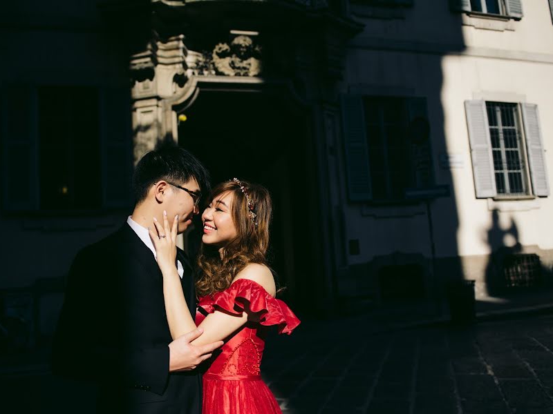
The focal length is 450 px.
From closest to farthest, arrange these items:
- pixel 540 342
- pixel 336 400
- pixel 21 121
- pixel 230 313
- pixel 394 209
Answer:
pixel 230 313 < pixel 336 400 < pixel 540 342 < pixel 21 121 < pixel 394 209

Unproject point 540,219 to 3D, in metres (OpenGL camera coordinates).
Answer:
(6.53, -0.32, -10.89)

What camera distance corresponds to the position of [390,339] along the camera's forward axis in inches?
259

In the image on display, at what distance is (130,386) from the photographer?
4.81ft

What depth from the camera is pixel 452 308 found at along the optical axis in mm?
7409

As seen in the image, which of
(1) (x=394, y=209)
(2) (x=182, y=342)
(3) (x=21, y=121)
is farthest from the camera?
(1) (x=394, y=209)

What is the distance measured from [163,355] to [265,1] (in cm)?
823

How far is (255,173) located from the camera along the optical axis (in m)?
13.0

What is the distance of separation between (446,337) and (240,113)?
22.5ft

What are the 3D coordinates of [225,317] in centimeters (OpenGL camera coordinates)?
(-21, -45, -181)

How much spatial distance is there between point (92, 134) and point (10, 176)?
1.62 metres

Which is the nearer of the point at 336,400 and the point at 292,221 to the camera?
the point at 336,400

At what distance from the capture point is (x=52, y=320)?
802 cm

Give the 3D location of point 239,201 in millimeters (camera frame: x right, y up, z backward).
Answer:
(-172, 27, -2090)

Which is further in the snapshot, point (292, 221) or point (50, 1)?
point (292, 221)

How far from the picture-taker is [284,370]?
510 centimetres

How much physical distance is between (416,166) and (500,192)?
271 centimetres

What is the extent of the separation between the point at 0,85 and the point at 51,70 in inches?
36.6

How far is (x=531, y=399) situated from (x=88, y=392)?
4.19 metres

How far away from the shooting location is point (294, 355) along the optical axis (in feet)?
19.4

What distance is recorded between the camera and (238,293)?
1854 mm

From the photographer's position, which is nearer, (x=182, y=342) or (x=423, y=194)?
(x=182, y=342)

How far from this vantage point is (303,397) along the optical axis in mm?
4035
